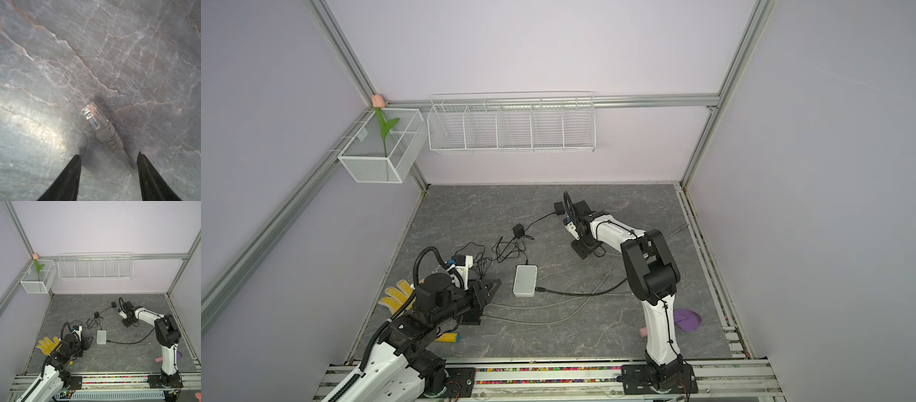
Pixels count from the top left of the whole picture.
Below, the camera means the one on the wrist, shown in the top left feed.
Measured against the claw, the grey lead at pixel column 124, row 158 lies right.
The camera is separated from the grey lead at pixel column 124, row 158 by 0.100 m.
